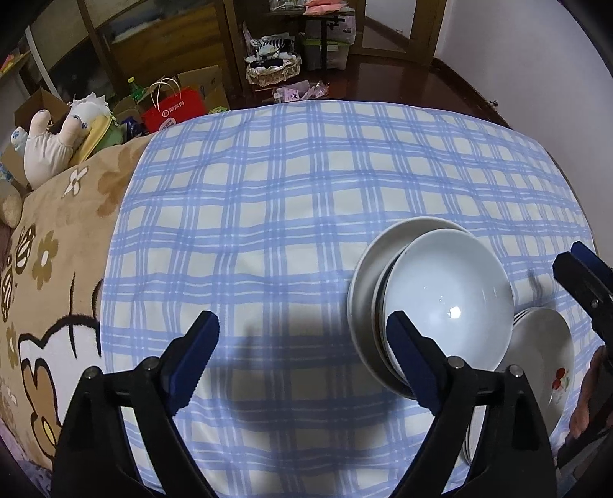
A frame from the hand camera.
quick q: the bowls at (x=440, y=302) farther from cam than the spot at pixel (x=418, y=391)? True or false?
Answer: True.
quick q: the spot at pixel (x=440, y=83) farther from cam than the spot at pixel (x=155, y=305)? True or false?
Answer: True.
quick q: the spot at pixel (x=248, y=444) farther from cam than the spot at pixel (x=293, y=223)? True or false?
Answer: False.
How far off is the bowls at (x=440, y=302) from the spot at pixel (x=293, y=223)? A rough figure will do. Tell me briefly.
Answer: About 15 centimetres apart.
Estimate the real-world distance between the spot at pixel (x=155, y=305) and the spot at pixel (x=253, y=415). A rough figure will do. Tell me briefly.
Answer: About 14 centimetres apart.
